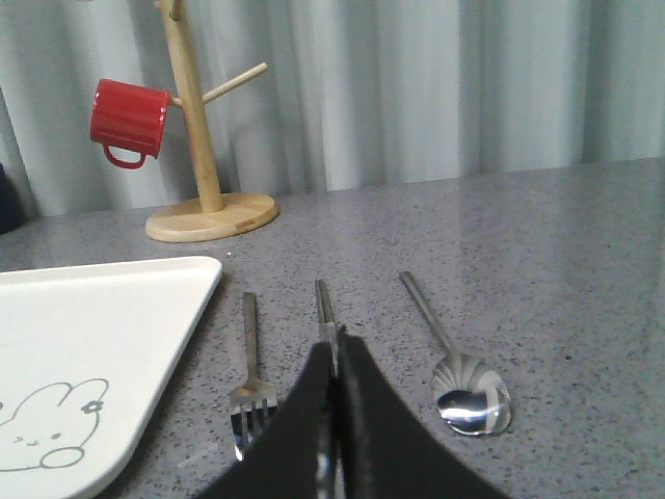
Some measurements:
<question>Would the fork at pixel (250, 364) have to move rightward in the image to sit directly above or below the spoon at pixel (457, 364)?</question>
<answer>Yes</answer>
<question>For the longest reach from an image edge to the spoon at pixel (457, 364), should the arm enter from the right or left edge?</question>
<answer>Left</answer>
